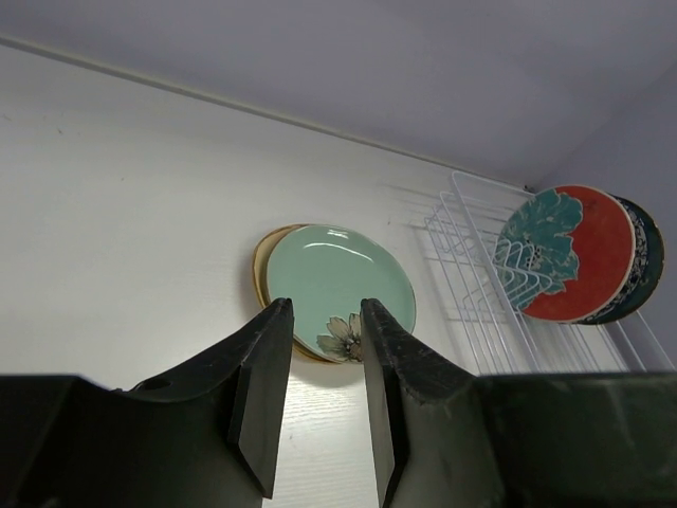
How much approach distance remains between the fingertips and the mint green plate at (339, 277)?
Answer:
Approx. 231 mm
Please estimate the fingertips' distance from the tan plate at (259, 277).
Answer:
Approx. 325 mm
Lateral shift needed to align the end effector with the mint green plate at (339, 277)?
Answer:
Right: 3 mm
